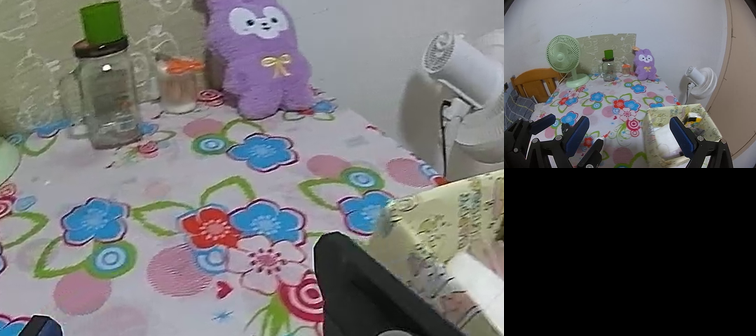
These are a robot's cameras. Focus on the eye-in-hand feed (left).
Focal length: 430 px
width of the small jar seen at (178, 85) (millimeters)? Around 63 millimeters
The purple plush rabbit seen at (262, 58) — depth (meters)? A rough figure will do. Around 0.58 meters
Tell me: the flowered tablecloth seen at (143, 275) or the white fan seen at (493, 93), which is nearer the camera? The flowered tablecloth
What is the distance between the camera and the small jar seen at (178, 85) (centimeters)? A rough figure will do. Around 61 centimeters
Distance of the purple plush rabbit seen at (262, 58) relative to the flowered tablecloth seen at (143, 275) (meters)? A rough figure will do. Around 0.36 meters
